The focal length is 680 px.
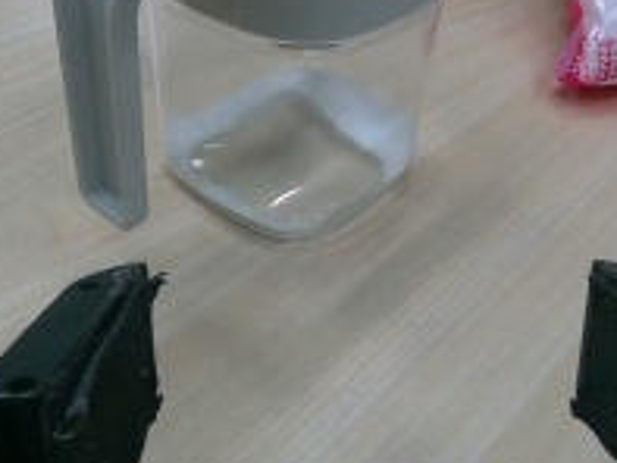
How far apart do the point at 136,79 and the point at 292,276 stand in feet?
0.243

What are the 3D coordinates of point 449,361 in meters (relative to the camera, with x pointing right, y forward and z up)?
(0.038, 0.181, -0.035)

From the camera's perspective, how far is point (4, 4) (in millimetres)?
317

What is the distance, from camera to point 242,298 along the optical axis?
0.193 meters

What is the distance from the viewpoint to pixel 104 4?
14.3cm

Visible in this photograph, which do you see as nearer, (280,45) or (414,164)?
(280,45)

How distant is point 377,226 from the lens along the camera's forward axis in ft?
0.716

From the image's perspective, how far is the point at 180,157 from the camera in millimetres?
214

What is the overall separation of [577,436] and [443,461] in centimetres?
3.6

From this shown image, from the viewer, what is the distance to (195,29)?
17.5cm

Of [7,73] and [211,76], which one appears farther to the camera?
[7,73]

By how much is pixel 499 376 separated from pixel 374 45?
0.302 ft

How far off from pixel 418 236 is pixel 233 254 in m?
0.059

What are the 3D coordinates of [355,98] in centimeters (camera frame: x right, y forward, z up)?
(1.3, 18.3, 3.5)

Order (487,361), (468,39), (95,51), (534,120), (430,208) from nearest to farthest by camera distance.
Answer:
(95,51) → (487,361) → (430,208) → (534,120) → (468,39)

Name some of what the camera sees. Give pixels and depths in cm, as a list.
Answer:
- jar [295, 117]: 18.1 cm

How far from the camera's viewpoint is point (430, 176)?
9.40 inches

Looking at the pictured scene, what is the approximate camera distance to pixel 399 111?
0.201m
